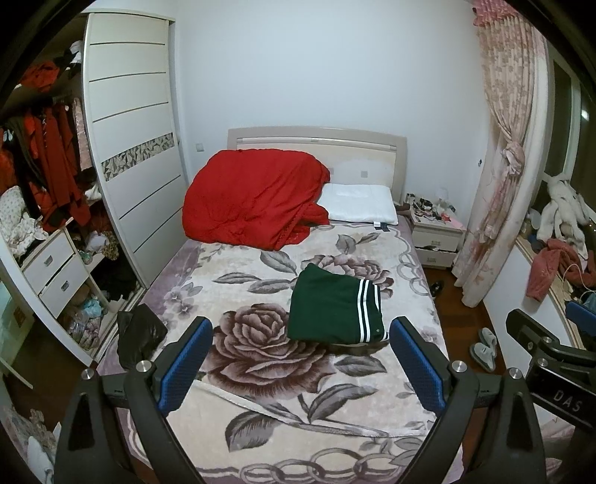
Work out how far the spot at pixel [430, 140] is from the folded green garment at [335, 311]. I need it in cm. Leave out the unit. 155.1
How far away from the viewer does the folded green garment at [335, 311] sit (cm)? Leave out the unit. 80.7
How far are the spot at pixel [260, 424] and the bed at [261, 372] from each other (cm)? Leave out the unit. 19.2
